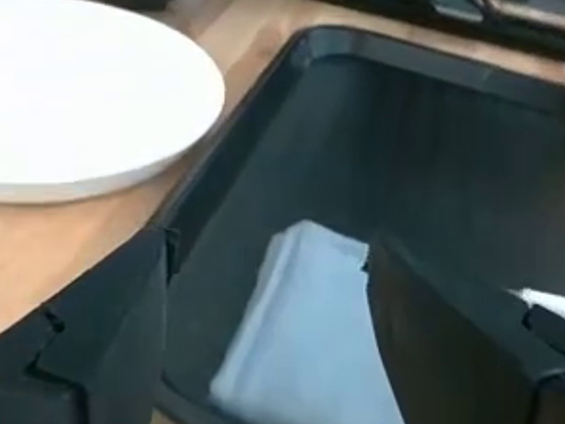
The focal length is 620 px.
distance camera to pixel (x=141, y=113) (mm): 428
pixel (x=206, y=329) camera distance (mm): 291
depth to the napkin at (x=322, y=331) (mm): 310
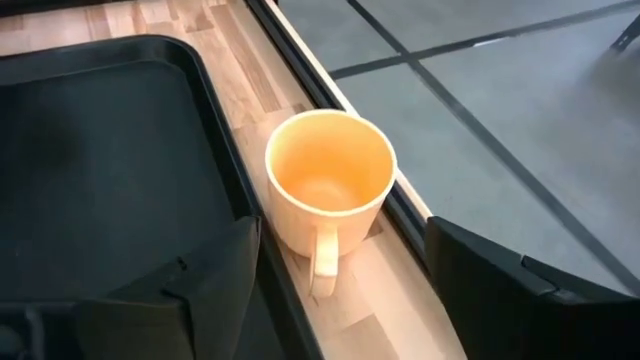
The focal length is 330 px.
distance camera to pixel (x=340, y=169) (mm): 280
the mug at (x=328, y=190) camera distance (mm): 297
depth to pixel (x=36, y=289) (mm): 234
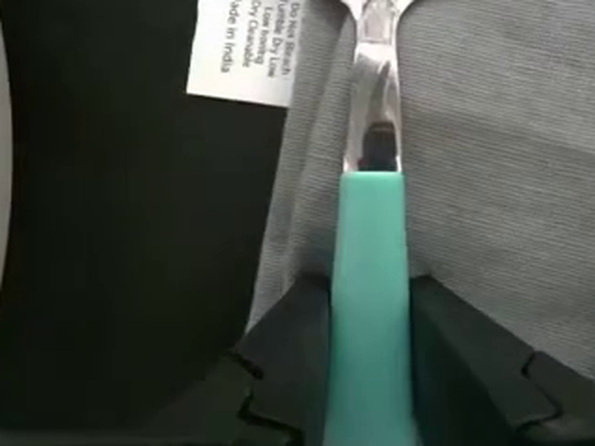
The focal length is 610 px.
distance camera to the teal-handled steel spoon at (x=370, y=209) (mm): 97
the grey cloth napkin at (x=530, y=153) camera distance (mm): 98
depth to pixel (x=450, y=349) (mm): 77
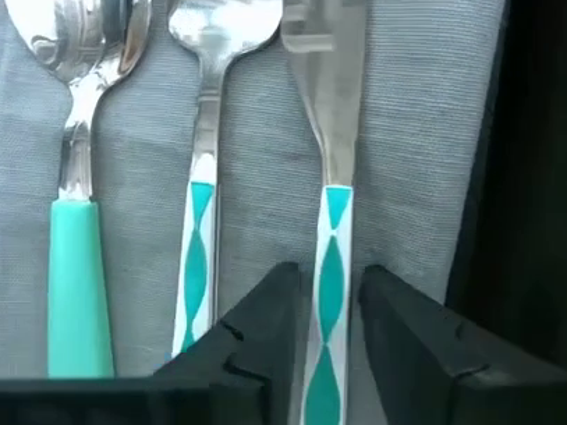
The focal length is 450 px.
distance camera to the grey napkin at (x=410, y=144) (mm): 95
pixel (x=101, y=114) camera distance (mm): 119
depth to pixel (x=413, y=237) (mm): 98
